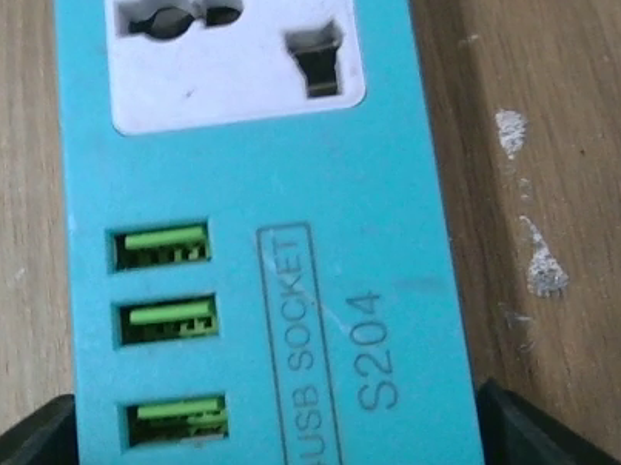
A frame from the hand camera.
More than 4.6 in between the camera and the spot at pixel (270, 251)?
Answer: no
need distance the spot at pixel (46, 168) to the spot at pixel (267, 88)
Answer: approximately 2.1 in
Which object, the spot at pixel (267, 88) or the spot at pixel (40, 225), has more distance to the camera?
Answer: the spot at pixel (40, 225)
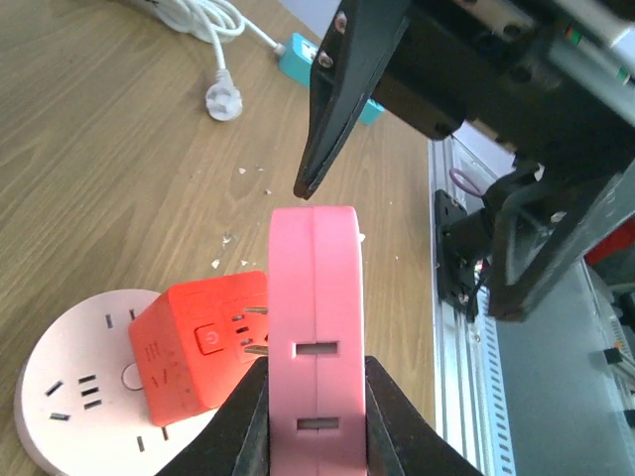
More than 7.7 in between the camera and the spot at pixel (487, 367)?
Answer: yes
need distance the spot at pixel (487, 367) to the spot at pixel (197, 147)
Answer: approximately 16.4 in
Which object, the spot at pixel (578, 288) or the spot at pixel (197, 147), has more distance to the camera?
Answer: the spot at pixel (578, 288)
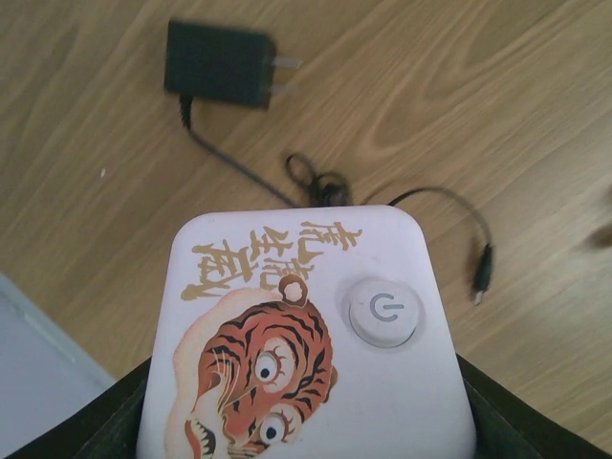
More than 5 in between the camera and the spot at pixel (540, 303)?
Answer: yes
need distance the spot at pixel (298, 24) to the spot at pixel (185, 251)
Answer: approximately 6.3 in
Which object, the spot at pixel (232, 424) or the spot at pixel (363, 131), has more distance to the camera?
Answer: the spot at pixel (363, 131)
